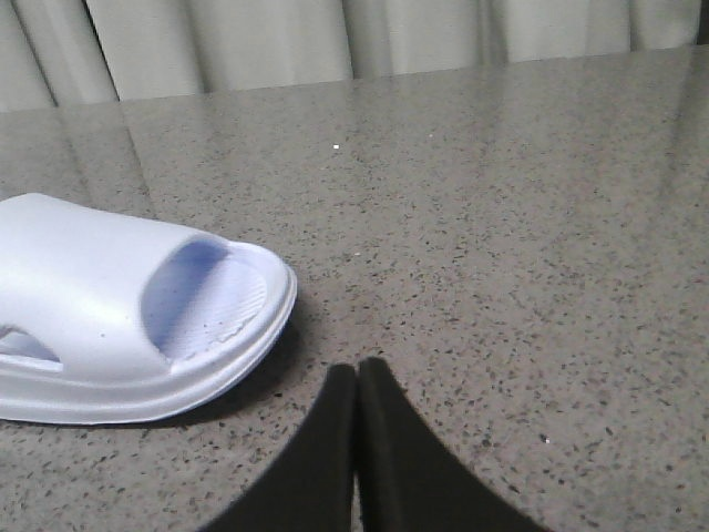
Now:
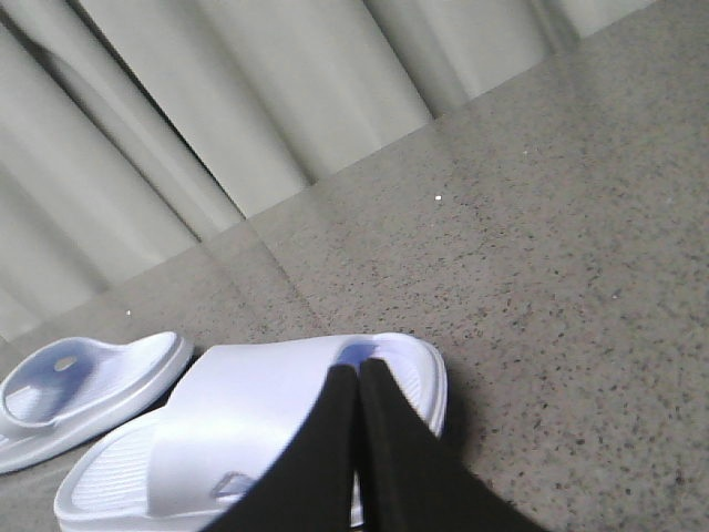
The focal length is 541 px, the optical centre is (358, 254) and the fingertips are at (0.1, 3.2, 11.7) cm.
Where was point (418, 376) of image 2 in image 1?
[265, 290]
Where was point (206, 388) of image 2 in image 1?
[7, 231]
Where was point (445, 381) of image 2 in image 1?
[292, 303]
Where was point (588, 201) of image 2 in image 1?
[474, 193]
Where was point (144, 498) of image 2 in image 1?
out of view
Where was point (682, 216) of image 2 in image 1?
[552, 229]
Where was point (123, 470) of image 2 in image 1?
out of view
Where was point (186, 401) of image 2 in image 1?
out of view
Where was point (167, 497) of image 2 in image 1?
out of view
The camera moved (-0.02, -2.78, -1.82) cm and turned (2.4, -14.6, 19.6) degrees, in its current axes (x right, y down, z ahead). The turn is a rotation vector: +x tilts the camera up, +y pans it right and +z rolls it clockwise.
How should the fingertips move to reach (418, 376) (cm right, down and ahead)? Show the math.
In image 1: (265, 290)
Lens distortion: small
With the camera's turn undone = (265, 290) rotated by (-2.4, 14.6, -19.6) degrees = (422, 318)
Parallax in y = 318 − 376 = -58 px
Pixels from centre = 318 − 254 = 64 px
Depth = (focal length × move down − pixels from centre × move ahead) / parallax = (541 × (-2.78) − 64 × (-1.82)) / (-58) = (-1503.98 − (-116.48)) / (-58) = -1387.5 / (-58) = 23.9 cm
Right of the camera = (x − centre x) × depth / focal length = (418 − 358) × 23.9 / 541 = 2.7 cm
Down from the camera = (y − centre y) × depth / focal length = (376 − 254) × 23.9 / 541 = 5.4 cm
From the fingertips = (right, down, depth) − fingertips = (2.7, 5.4, 23.9) − (0.1, 3.2, 11.7) = (2.6, 2.2, 12.2) cm
Would the fingertips close on that exact spot? no
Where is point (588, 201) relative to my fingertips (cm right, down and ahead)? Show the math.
In image 1: (474, 193)
Lens distortion: small
With the camera's turn undone = (474, 193) rotated by (-2.4, 14.6, -19.6) degrees = (599, 148)
Parallax in y = 148 − 201 = -53 px
Pixels from centre = 148 − 254 = -106 px
Depth = (focal length × move down − pixels from centre × move ahead) / parallax = (541 × (-2.78) − (-106) × (-1.82)) / (-53) = (-1503.98 − 192.92) / (-53) = -1696.9 / (-53) = 32.0 cm
Right of the camera ≈ 13.4 cm
Down from the camera ≈ -3.1 cm
From the fingertips = (right, down, depth) − fingertips = (13.4, -3.1, 32.0) − (0.1, 3.2, 11.7) = (13.3, -6.3, 20.3) cm
Would the fingertips close on that exact spot? no
